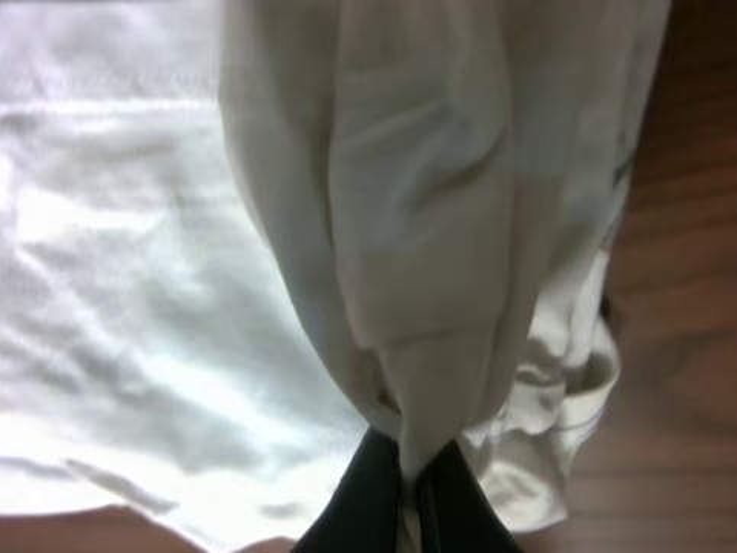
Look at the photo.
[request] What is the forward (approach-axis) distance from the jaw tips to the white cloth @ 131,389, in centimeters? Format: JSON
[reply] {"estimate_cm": 3.8}
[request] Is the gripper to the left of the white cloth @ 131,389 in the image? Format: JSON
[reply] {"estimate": false}
